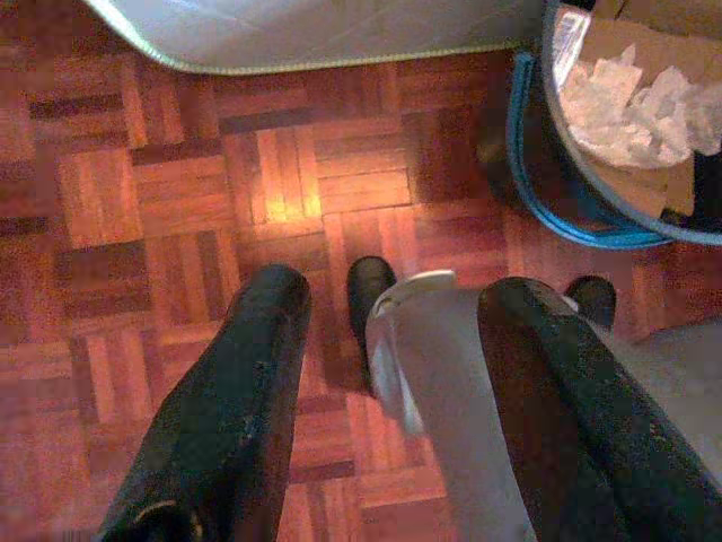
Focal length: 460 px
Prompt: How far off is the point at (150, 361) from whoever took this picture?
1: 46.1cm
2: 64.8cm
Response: 2

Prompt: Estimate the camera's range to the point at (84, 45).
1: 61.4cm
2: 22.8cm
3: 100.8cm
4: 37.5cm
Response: 1

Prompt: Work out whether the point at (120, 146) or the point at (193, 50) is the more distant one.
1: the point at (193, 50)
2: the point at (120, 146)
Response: 2

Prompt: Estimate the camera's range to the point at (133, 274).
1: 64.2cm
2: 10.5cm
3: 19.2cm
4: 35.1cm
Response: 1

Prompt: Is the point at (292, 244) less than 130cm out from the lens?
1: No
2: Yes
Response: 2

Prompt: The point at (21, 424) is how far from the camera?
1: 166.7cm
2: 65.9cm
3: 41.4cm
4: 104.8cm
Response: 2

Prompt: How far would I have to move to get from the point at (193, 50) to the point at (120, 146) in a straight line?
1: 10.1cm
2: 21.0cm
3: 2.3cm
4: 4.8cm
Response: 2

